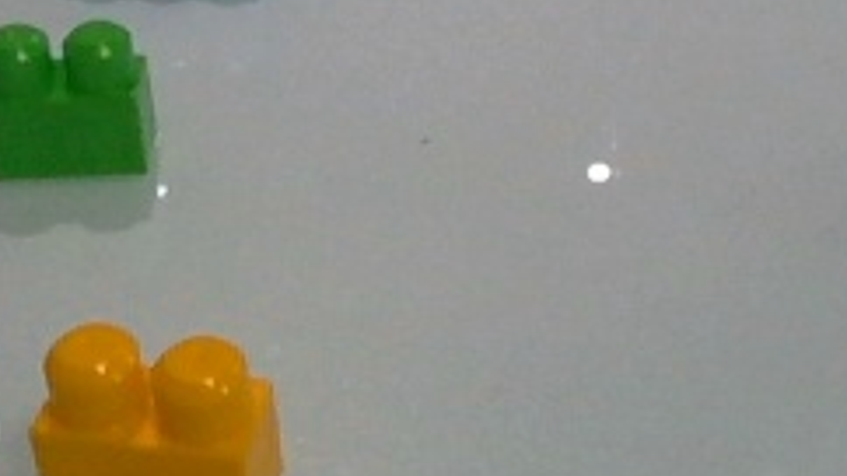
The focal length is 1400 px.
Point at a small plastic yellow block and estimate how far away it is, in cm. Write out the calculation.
Pixel: (169, 449)
Opposite edges: (37, 418), (277, 448)
Apparent span = √((277 − 37)² + (448 − 418)²) = 242 px
Physical span ≈ 6.8 cm
Distance = focal length × physical span ÷ apparent span = 1400 × 6.8 ÷ 242 = 39.3 cm
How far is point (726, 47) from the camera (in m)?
0.640
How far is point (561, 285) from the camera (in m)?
0.498
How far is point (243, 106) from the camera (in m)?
0.605
